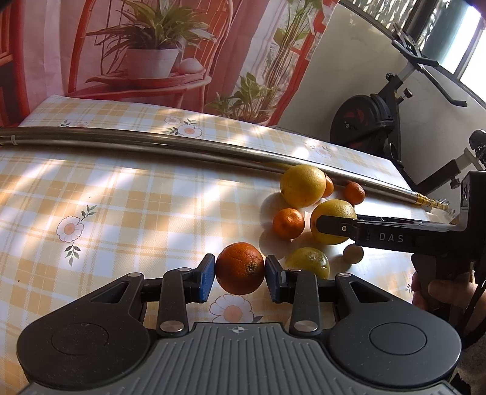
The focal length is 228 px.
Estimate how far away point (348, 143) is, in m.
1.207
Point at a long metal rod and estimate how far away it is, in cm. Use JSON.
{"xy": [152, 145], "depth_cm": 26.3}
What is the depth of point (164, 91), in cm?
53.7
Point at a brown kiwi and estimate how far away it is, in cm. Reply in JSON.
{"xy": [353, 254], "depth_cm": 25.1}
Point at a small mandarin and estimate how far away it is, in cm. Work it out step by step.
Pixel: (289, 223)
Edge pixels: (277, 237), (299, 211)
Span in the image = √((299 - 277)² + (237 - 211)²) = 34 px
Physical span ≈ 3.6 cm
Depth = focal length · physical span / span in the image = 228 · 3.6 / 34 = 24.1 cm
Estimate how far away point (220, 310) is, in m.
0.183
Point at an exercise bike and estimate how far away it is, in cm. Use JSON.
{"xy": [374, 121], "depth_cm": 101.1}
